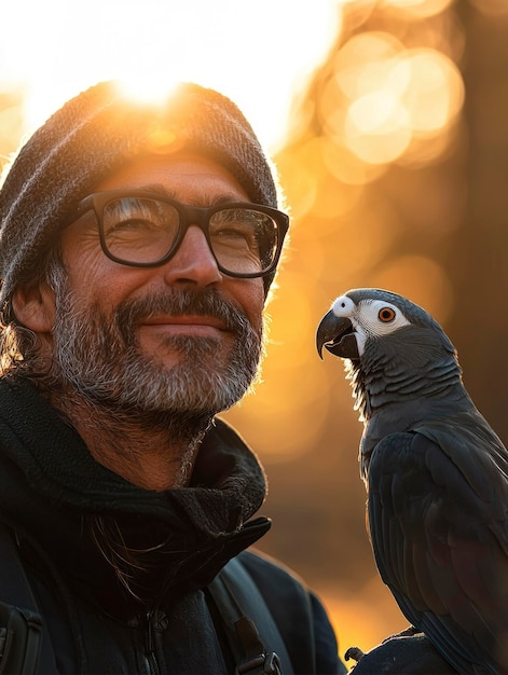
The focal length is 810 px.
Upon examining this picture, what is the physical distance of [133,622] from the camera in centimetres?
259

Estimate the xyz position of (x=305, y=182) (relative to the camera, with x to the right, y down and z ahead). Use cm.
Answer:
(59, -177, 922)

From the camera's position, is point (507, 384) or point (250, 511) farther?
point (507, 384)

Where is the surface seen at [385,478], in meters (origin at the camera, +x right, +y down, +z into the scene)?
(0.47, 0.50, 2.86)

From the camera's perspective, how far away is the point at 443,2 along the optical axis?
8.95m

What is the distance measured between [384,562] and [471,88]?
22.5 ft

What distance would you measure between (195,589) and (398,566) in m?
0.70

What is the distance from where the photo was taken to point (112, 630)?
2.54 m

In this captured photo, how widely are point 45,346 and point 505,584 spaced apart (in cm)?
188

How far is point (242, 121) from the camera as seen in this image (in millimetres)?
3291

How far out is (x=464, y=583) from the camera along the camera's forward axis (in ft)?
8.85

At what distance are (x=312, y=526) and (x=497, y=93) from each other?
37.6ft

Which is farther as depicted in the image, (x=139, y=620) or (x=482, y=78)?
(x=482, y=78)

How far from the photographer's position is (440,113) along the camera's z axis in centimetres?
874

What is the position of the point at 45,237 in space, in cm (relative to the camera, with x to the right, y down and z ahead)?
(-76, -36, 294)

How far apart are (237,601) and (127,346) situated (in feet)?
3.39

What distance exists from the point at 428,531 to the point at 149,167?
64.0 inches

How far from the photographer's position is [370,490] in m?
2.91

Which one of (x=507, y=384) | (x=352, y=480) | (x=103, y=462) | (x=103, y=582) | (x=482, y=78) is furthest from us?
(x=352, y=480)

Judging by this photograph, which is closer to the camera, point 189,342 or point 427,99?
point 189,342

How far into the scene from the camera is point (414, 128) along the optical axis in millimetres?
8953

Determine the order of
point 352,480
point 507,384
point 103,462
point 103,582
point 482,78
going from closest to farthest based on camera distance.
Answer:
point 103,582
point 103,462
point 507,384
point 482,78
point 352,480

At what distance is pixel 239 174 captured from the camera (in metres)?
3.12
